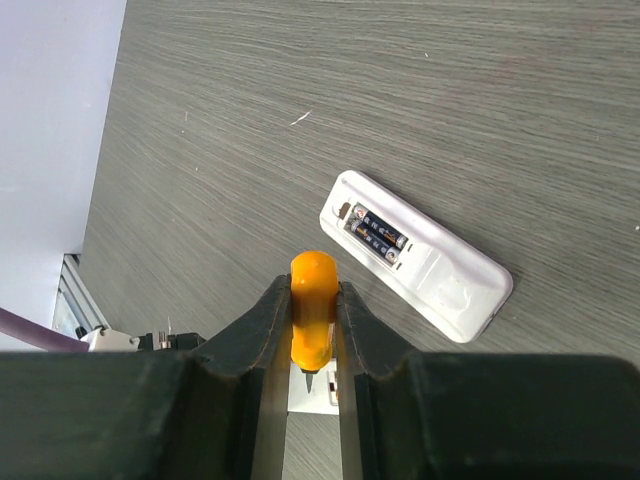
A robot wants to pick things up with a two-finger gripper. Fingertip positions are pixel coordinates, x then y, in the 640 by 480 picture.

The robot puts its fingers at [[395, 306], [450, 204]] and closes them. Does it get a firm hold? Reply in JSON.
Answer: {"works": true}

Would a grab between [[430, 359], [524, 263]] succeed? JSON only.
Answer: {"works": false, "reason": "off_balance"}

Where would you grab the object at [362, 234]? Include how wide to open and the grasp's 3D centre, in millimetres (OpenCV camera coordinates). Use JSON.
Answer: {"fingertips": [[381, 290], [436, 198]], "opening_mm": 70, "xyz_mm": [54, 5, 248]}

